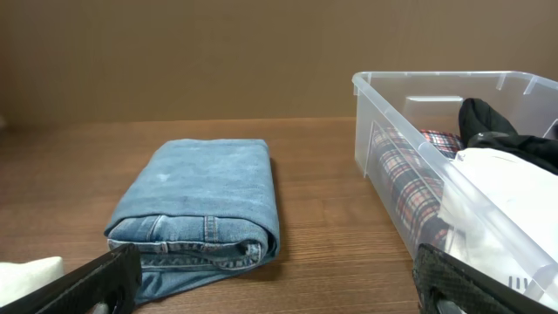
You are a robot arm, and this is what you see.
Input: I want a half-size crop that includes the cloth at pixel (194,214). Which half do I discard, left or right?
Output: right
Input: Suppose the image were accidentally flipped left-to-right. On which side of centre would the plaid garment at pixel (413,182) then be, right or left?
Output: left
